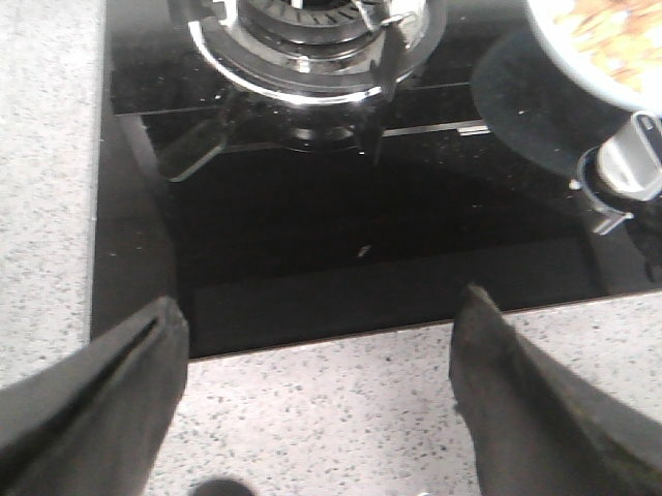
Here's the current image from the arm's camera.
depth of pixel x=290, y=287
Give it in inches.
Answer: 10.8 inches.
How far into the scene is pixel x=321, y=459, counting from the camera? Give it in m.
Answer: 0.237 meters.
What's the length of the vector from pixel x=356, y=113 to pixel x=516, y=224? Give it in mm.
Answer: 123 millimeters.
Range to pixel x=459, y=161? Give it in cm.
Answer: 32.0 centimeters.
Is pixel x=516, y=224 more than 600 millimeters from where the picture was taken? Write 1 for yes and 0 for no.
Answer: 0
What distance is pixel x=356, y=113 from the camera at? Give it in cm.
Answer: 33.4 centimeters.
